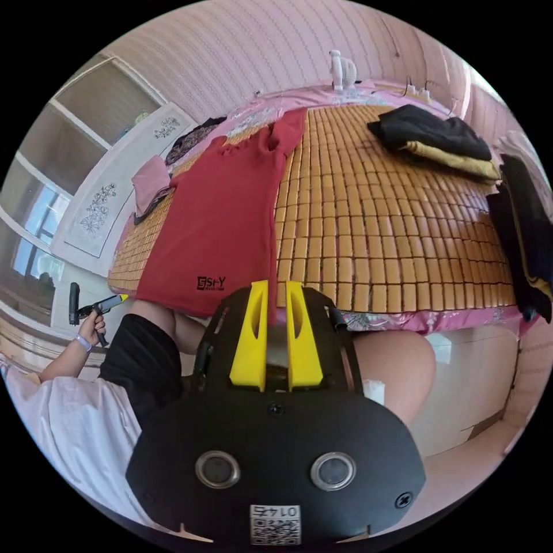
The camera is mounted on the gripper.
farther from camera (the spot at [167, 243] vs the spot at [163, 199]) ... spot at [163, 199]
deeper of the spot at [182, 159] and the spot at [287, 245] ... spot at [182, 159]
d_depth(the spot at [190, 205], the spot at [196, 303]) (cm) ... 11
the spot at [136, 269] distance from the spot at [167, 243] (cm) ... 25
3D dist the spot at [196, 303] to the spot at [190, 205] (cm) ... 30
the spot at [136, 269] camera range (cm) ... 47
